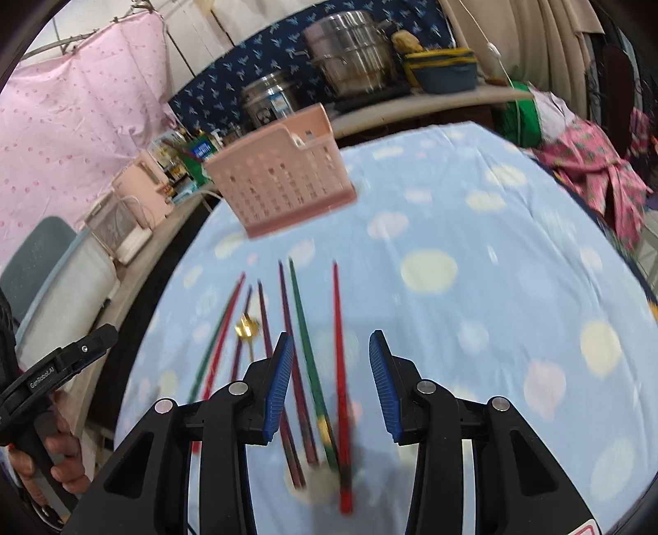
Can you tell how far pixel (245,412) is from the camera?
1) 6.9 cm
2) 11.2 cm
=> 1
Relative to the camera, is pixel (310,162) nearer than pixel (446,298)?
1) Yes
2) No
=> 2
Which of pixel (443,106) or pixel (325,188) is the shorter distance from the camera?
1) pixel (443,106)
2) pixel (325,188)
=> 2
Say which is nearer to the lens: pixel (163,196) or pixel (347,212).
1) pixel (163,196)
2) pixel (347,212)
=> 2
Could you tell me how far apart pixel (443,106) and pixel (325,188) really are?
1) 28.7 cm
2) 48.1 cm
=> 2
